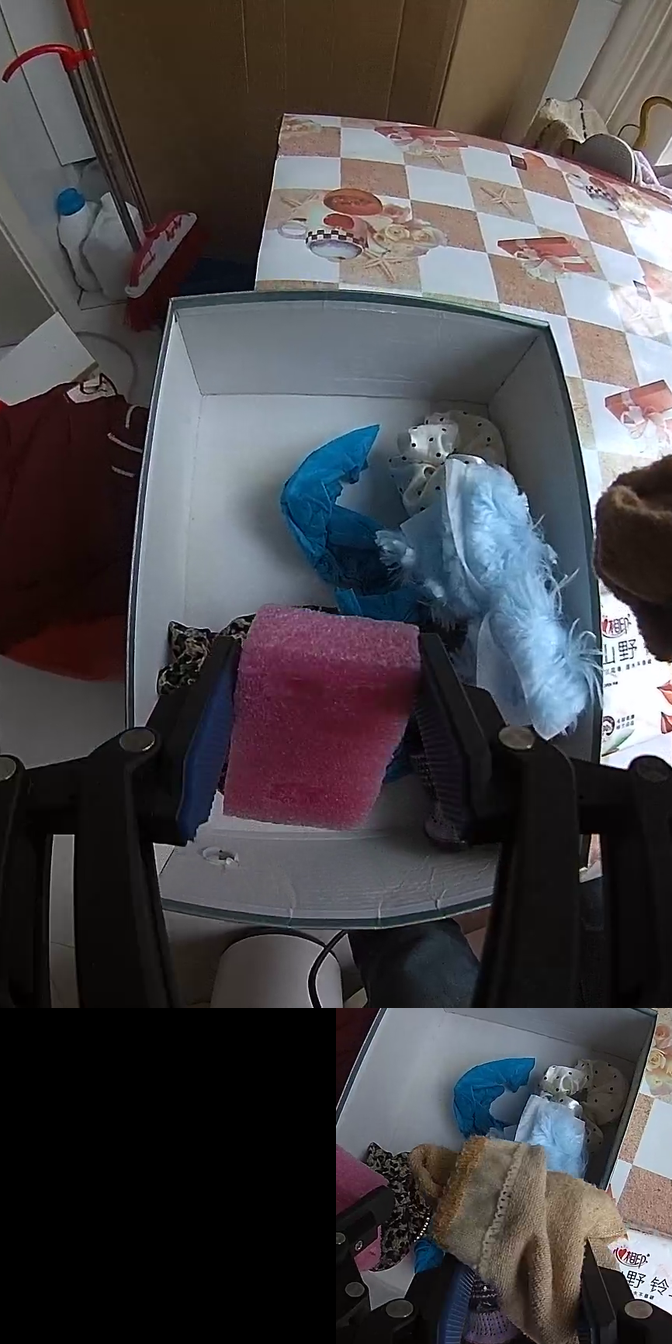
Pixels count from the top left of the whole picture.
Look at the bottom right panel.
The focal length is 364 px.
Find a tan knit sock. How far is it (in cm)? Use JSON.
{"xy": [517, 1216], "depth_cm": 9.3}
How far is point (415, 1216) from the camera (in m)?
0.293
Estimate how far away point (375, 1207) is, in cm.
15.8
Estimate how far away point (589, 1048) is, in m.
0.325
